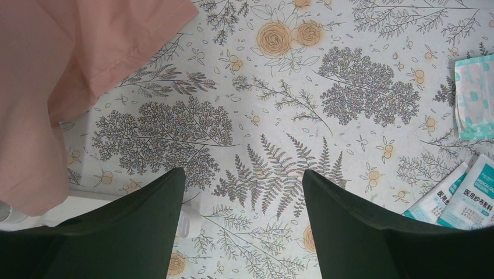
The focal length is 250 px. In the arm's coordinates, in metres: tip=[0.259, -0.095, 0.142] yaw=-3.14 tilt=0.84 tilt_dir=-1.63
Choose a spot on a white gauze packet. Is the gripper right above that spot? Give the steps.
White gauze packet: at (426, 209)
Where the gripper would land: (237, 154)
Gap right in the picture ≈ 0.228 m
Gap up in the picture ≈ -0.067 m
Picture right, in the arm's axes = (cos(yaw), sin(yaw)) = (cos(-3.14), sin(-3.14)) = (-1.000, -0.002)
Picture up, in the arm's axes = (-sin(yaw), cos(yaw)) = (0.002, -1.000)
Move = gap right × picture right + gap up × picture up = 0.228 × (-1.000, -0.002) + (-0.067) × (0.002, -1.000) = (-0.228, 0.067) m
Target = tip + move = (0.259, -0.095) + (-0.228, 0.067) = (0.031, -0.028) m
Distance to move = √((-0.228)² + 0.067²) = 0.238 m
Lined up (within 0.02 m)? 0.238 ≥ 0.02, so no
